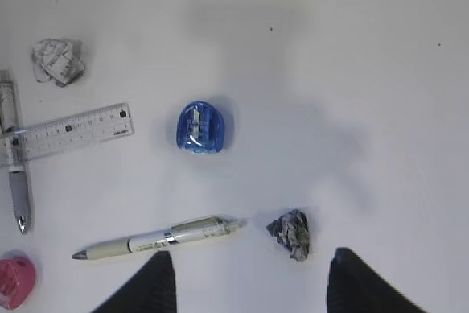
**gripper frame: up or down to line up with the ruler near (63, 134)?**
down

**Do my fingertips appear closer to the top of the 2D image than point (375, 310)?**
yes

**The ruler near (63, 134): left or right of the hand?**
left

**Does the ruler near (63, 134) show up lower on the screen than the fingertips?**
no

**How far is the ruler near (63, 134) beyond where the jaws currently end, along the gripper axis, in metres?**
0.236

